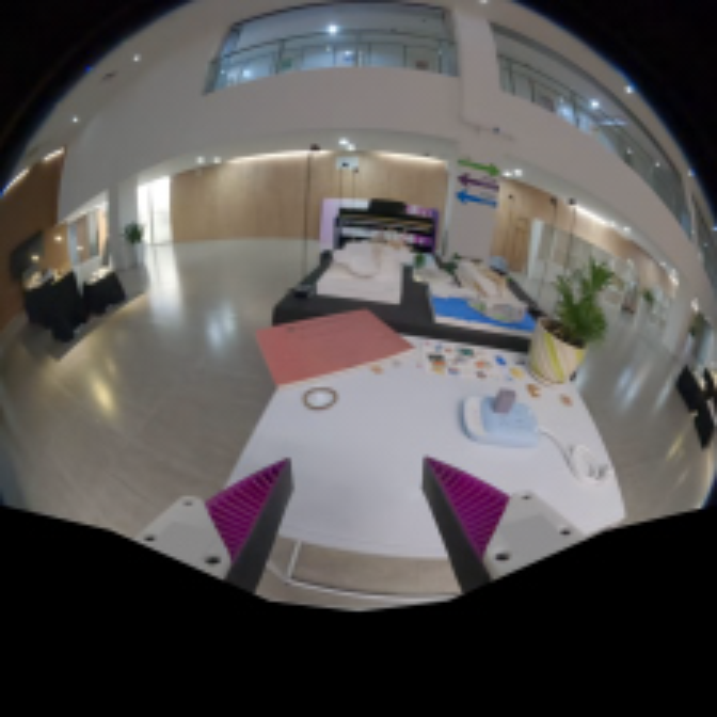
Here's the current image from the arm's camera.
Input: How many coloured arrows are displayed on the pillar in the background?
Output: There are three coloured arrows on the pillar.
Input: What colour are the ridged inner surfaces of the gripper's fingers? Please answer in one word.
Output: Purple
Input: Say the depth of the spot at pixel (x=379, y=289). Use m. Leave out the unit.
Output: 1.09
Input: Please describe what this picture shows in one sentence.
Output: The picture shows a wide-angle view of a spacious indoor hall, with a gripper held over a table bearing a flat reddish sheet, a ring, small stickers, a potted plant and a pale blue device with a cable.
